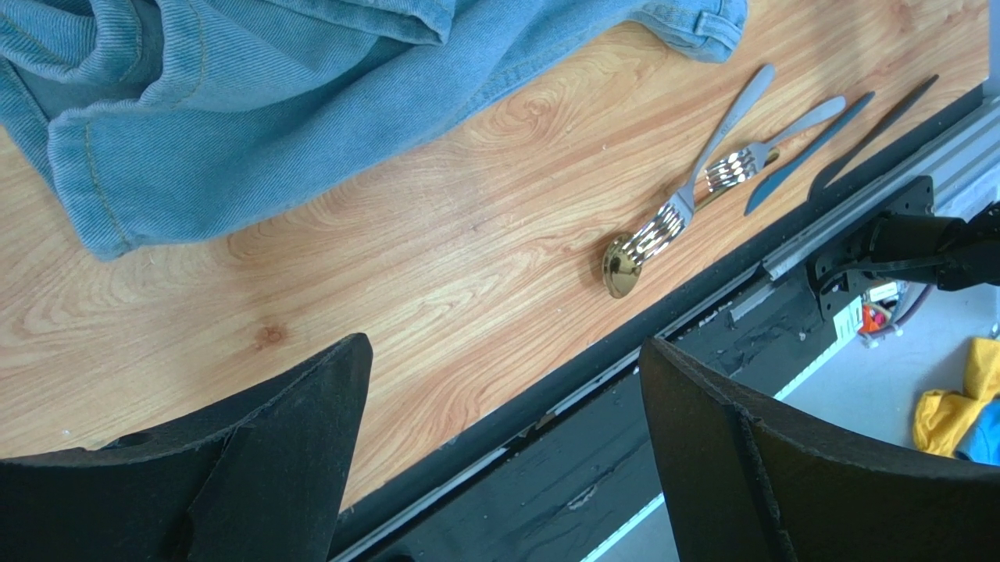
Q: I need to know whether the fork at 744,162 is less than 20 in from the hand's fingertips.
A: Yes B: No
A: A
